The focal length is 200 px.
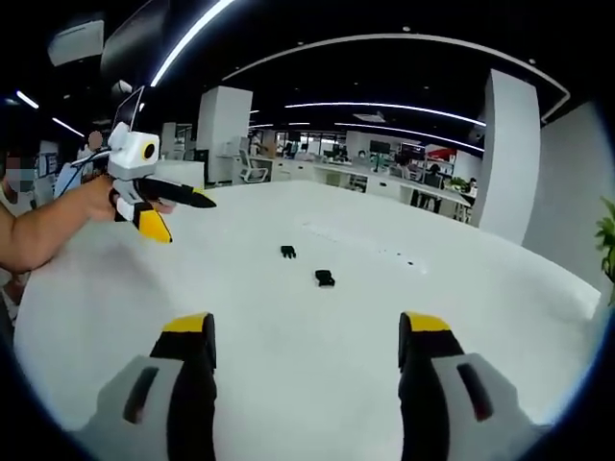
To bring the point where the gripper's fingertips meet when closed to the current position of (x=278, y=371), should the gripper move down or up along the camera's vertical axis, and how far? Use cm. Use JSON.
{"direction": "down", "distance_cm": 5.5}

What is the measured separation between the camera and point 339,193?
2.723 ft

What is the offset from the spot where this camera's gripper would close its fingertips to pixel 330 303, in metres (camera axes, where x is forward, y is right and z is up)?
(0.083, 0.014, -0.027)

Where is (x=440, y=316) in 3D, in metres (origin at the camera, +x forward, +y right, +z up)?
(0.189, 0.162, -0.106)

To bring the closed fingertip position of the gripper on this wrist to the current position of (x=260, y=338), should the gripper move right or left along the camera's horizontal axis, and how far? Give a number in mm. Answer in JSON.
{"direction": "left", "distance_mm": 52}

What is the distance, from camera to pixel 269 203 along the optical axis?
22.72 inches

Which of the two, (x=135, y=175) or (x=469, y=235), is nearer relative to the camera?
(x=135, y=175)

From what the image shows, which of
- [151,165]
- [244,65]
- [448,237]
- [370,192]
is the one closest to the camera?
[151,165]

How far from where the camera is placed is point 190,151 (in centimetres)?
446.5

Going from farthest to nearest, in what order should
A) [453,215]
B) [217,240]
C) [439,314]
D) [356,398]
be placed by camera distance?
[453,215]
[217,240]
[439,314]
[356,398]

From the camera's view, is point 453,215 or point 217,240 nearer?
point 217,240

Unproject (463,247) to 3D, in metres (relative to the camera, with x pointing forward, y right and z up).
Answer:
(0.406, 0.404, -0.048)

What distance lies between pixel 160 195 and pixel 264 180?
10.472 ft

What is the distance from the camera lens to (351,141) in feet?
16.082

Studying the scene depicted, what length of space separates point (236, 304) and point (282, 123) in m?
5.784

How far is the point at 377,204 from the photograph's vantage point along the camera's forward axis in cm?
73.6

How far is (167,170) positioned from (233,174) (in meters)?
2.223

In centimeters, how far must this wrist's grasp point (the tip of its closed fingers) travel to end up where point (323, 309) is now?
7.9

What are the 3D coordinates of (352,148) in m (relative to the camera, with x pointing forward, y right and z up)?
(4.943, 1.195, 2.117)

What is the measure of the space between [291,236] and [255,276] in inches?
5.41

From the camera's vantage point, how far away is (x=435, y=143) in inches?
180.21

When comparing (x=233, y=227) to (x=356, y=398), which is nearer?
(x=356, y=398)

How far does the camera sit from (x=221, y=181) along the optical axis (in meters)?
4.417

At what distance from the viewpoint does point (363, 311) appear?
0.201m

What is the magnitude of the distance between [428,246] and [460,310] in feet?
0.711

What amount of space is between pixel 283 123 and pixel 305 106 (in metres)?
0.792

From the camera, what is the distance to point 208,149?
162.24 inches
